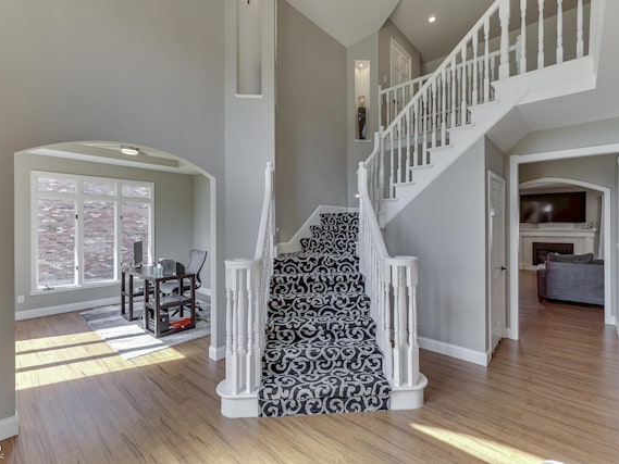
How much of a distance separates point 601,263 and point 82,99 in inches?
327

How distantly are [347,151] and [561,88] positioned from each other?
303 cm

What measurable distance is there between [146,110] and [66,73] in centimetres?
63

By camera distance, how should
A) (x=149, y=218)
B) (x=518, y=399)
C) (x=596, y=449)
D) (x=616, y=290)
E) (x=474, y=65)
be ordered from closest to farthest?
1. (x=596, y=449)
2. (x=518, y=399)
3. (x=474, y=65)
4. (x=616, y=290)
5. (x=149, y=218)

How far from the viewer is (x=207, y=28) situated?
354 cm

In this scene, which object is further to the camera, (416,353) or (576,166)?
(576,166)

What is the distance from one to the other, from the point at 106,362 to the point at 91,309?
2.85m

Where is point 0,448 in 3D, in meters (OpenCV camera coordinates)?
(-2.09, 1.47, 2.17)

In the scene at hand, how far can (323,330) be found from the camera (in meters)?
2.90

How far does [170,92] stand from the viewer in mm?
3245

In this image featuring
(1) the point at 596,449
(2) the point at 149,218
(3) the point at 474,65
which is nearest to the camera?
(1) the point at 596,449

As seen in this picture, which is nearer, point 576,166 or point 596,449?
point 596,449

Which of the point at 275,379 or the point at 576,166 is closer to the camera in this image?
the point at 275,379

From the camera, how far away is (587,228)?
8626 millimetres

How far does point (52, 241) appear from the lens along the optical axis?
222 inches

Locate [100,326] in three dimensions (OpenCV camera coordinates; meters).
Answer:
(-3.15, 1.44, 4.81)

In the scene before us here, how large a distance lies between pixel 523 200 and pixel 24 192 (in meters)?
12.4

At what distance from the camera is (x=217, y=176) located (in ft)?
12.0

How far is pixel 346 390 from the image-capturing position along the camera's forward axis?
8.01 ft

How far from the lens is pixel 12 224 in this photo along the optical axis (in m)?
2.31

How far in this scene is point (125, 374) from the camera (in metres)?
3.25

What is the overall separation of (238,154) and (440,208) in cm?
246

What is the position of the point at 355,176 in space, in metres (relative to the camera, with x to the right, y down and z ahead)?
(0.79, -0.94, 5.27)
